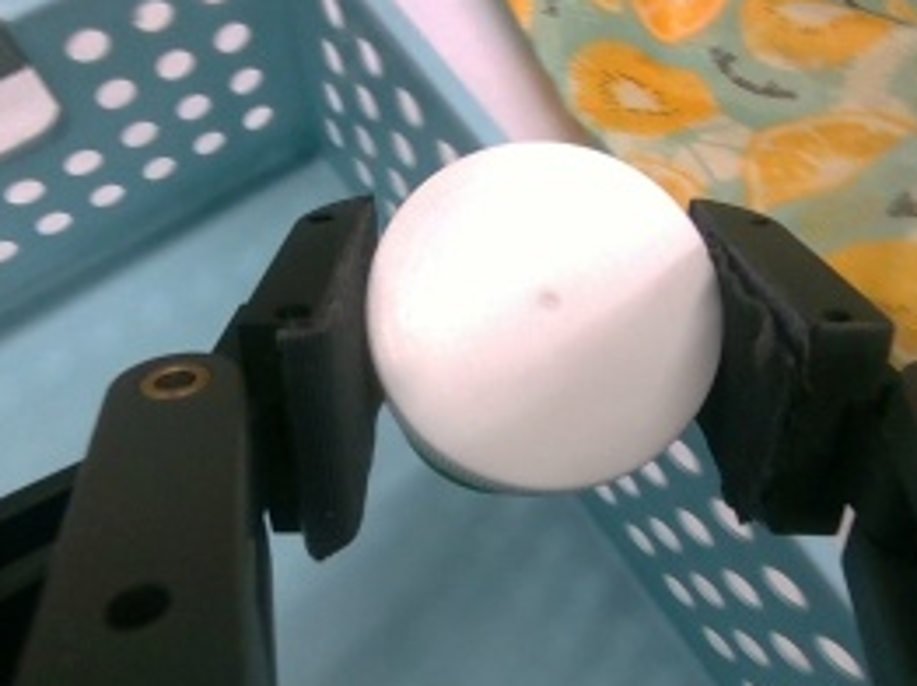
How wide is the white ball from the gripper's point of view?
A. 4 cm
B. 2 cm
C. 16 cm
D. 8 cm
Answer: A. 4 cm
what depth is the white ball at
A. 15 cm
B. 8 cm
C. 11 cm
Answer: B. 8 cm
